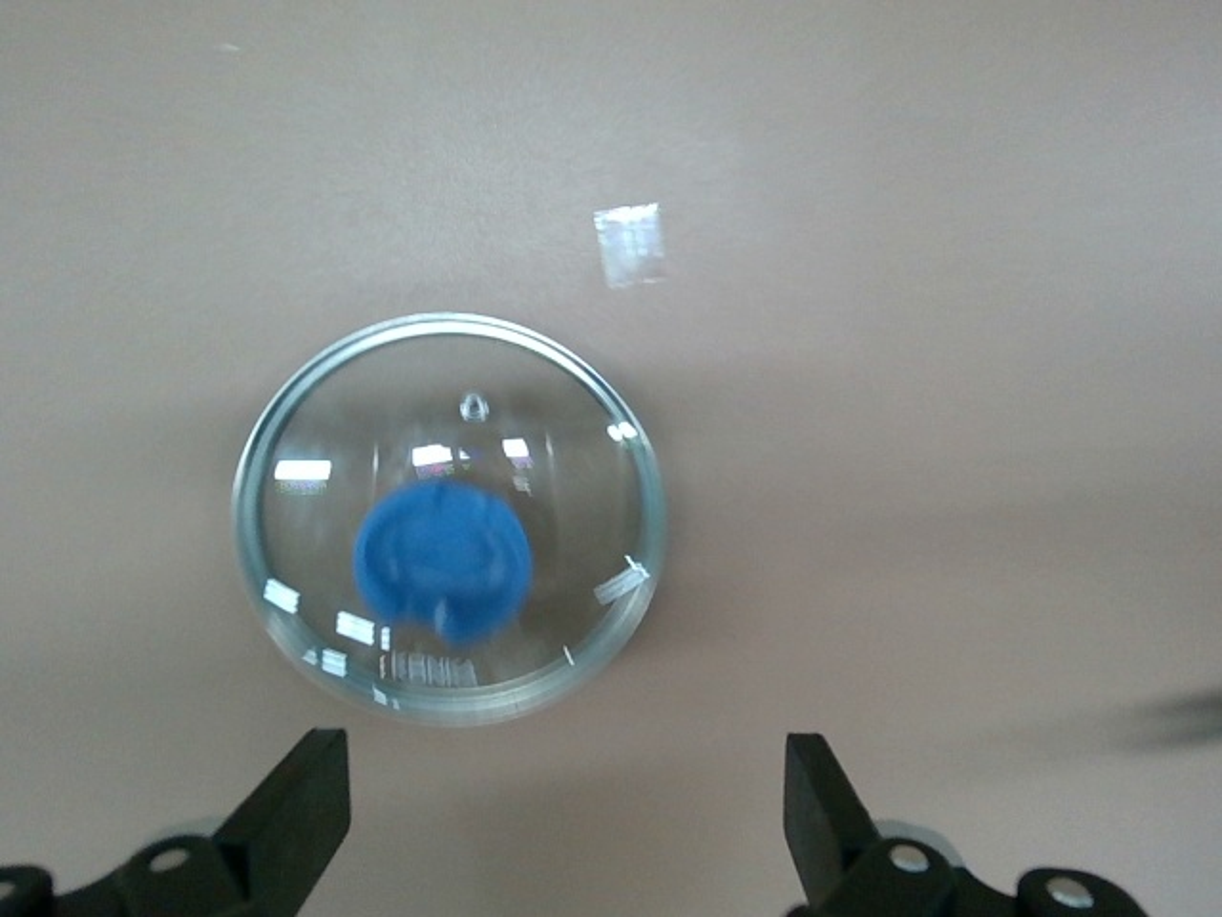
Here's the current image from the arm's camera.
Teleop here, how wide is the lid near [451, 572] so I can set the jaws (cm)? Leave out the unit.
17.8
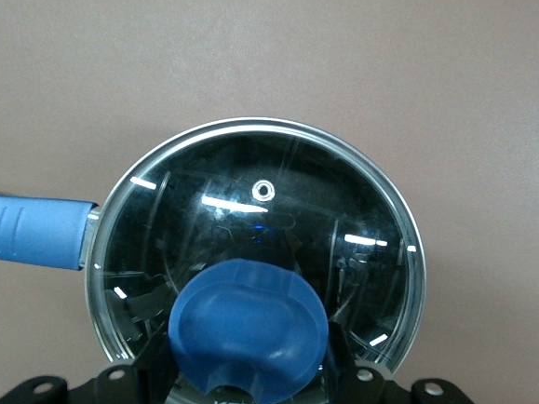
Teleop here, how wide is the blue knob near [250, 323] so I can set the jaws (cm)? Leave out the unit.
5.9
